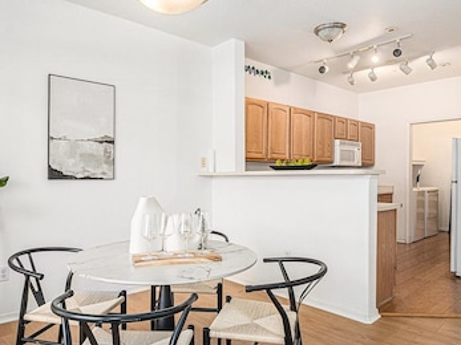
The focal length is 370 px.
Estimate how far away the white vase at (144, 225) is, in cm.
203.7
